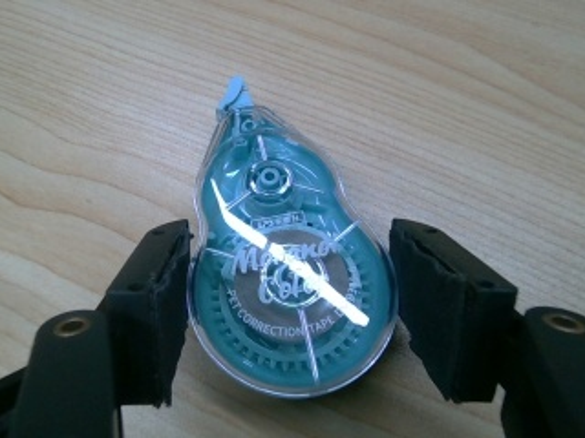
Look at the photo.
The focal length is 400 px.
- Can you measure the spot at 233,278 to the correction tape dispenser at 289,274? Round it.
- 1 centimetre
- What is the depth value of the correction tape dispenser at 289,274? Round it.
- 8 centimetres
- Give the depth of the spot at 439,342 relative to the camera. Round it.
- 8 centimetres
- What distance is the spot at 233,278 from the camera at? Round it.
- 8 centimetres
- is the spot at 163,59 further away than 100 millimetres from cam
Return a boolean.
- true
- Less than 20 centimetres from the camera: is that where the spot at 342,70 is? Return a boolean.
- true
